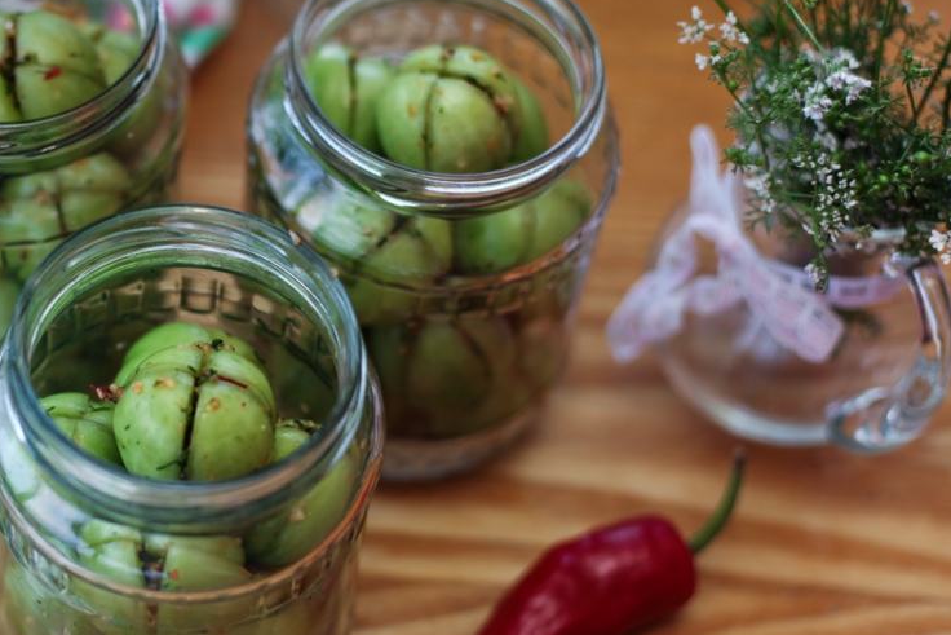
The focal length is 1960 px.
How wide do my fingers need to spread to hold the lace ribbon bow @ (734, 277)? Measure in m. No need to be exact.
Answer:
Roughly 0.06 metres.
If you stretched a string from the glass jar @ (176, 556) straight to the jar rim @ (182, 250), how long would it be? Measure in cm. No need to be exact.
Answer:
Around 8 centimetres, point to point.
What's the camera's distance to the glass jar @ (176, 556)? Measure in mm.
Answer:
I'd say 434 millimetres.
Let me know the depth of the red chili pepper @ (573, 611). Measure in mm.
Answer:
About 513 millimetres from the camera.
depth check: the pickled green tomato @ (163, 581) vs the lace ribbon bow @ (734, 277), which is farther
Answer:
The lace ribbon bow is the farther one.
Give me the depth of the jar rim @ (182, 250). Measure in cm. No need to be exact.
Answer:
Roughly 48 centimetres.
